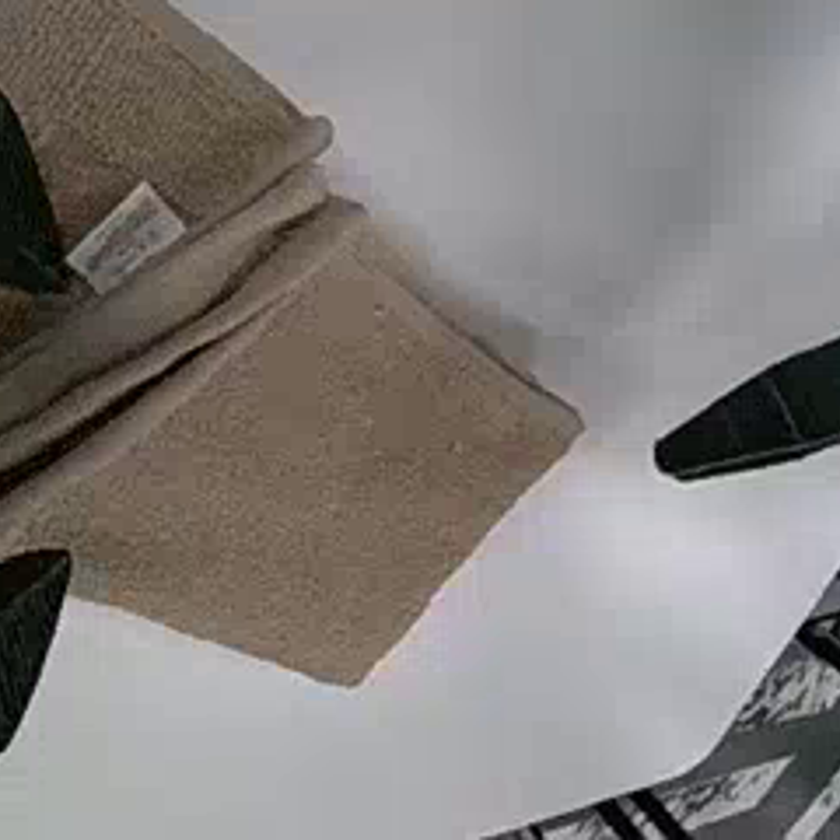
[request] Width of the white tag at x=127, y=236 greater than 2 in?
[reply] nope
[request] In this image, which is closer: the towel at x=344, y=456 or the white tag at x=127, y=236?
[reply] the white tag
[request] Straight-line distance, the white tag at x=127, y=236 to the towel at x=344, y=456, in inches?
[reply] approximately 4.9 in
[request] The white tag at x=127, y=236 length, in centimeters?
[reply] approximately 3.5 cm
